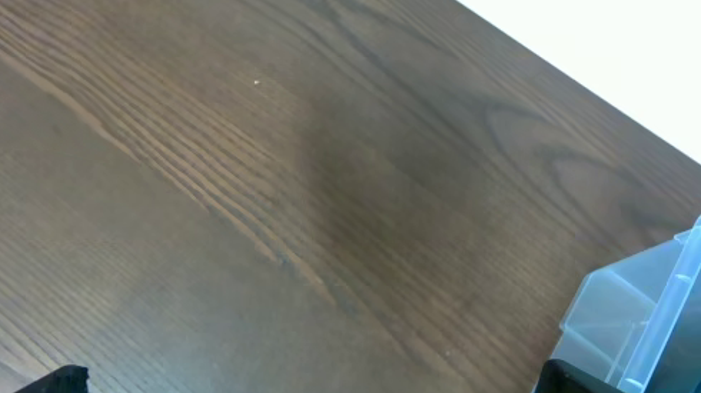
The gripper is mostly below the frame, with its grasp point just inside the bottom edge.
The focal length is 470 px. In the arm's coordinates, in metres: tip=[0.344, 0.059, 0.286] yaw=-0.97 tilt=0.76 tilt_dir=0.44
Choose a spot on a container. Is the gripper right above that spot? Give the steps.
Container: at (661, 320)
Spot straight below the gripper: (246, 369)
Error right in the image ≈ 0.252 m
Error up in the image ≈ 0.031 m
Image right, in the arm's axes = (cos(yaw), sin(yaw)) = (cos(-0.97), sin(-0.97)) = (0.565, -0.825)
Image up, in the arm's axes = (-sin(yaw), cos(yaw)) = (0.825, 0.565)
Move = error right × image right + error up × image up = 0.252 × (0.565, -0.825) + 0.031 × (0.825, 0.565) = (0.168, -0.190) m
New position = tip + move = (0.344, 0.059) + (0.168, -0.190) = (0.512, -0.131) m
Distance to move = √(0.168² + (-0.190)²) = 0.254 m
Lined up (within 0.02 m)? 0.254 ≥ 0.02, so no
